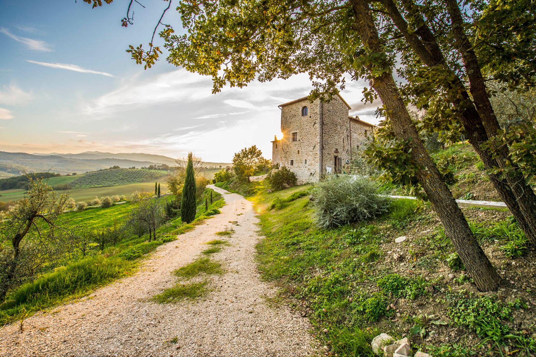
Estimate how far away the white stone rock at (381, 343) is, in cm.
238.3
